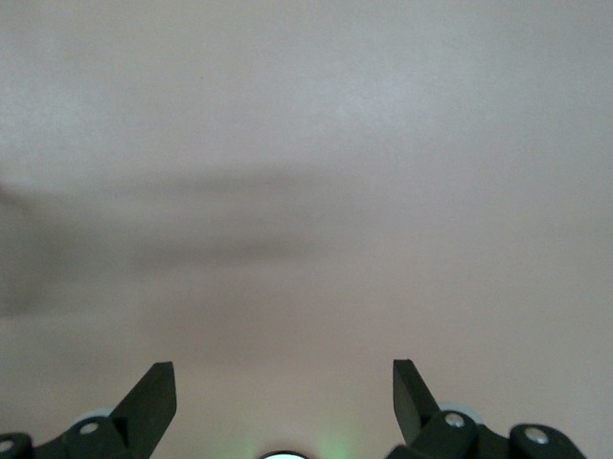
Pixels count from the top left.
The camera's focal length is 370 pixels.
How far back from the lens is the spot at (x=12, y=229)? Give it in metres.
Answer:
approximately 0.599 meters
between the spot at (x=582, y=418) and the spot at (x=75, y=148) which is further from camera
Answer:
the spot at (x=582, y=418)
How far apart, point to point, are the spot at (x=189, y=442) and the spot at (x=12, y=229)? Give it in metres.
Answer:
approximately 0.493 meters
Give me the direct distance from the spot at (x=297, y=418) to the spot at (x=75, y=148). Give it in metres.
Answer:
approximately 0.595 meters
Is the gap between the camera and the spot at (x=189, y=442) smaller than 2 meters?
Answer:
yes
Is the separation between the spot at (x=297, y=418) and the camera under 1 meter?
Answer:
yes
Find the distance between the spot at (x=582, y=418) and the spot at (x=318, y=255). Give it in metres.
Answer:
approximately 0.577 meters
camera to the spot at (x=318, y=255) distance pls
Give it in metres.
Answer:
approximately 0.599 meters
